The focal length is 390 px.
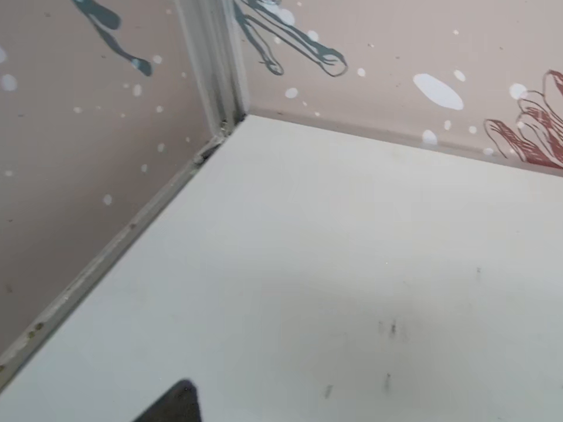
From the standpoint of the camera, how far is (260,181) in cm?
42.9

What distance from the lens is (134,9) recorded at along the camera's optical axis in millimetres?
419

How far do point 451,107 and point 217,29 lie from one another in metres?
0.288

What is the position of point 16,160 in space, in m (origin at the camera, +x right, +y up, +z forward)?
(-0.193, 0.039, 0.366)

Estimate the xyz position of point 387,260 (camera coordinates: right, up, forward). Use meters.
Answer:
(0.093, -0.041, 0.339)

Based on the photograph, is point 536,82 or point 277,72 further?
point 277,72

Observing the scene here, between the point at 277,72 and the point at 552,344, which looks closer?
the point at 552,344

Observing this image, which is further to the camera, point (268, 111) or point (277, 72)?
point (268, 111)

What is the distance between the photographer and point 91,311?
0.355 meters

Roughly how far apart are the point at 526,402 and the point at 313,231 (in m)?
0.213

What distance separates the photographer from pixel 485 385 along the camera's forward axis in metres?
0.258

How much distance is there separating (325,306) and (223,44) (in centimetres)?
32.9

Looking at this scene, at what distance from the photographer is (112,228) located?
18.32 inches

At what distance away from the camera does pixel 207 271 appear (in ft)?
1.195

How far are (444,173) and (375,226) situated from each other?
4.18 inches

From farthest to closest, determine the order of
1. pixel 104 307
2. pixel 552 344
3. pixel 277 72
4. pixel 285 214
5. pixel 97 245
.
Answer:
1. pixel 277 72
2. pixel 97 245
3. pixel 285 214
4. pixel 104 307
5. pixel 552 344

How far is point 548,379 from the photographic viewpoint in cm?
25.0

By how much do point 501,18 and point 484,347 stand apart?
0.976 ft

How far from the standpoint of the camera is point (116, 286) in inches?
14.47

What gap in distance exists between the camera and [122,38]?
0.417 meters

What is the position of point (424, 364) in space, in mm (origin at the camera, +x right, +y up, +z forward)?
(102, -103, 277)

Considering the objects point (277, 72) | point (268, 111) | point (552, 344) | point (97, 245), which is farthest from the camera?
point (268, 111)

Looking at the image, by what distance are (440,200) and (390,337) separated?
149 mm
